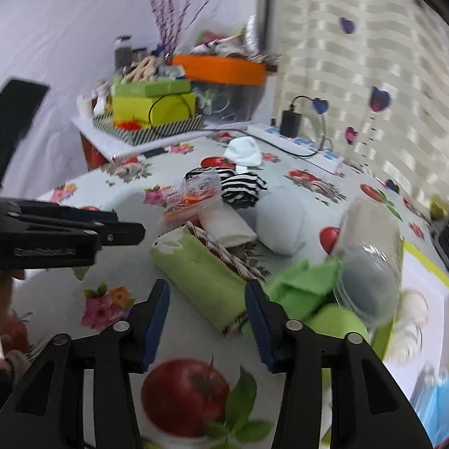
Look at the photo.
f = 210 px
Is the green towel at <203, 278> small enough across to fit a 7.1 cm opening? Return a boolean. True
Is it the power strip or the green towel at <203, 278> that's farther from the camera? The power strip.
